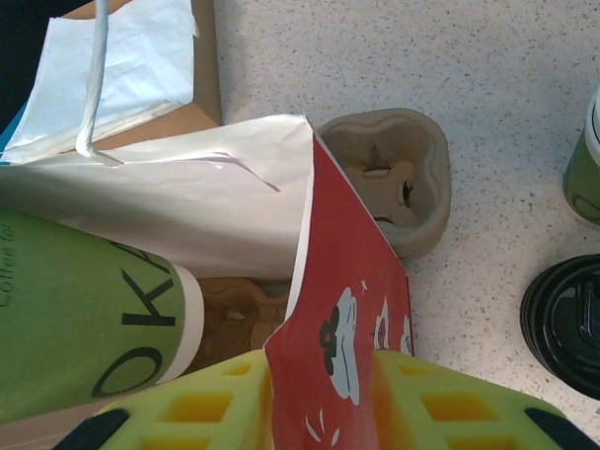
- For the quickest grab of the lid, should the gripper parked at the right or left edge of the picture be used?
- Right.
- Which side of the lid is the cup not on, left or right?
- Right.
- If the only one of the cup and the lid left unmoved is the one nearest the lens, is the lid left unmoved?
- No.
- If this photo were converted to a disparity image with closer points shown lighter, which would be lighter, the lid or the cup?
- The cup.
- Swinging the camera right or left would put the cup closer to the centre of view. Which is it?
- Left.
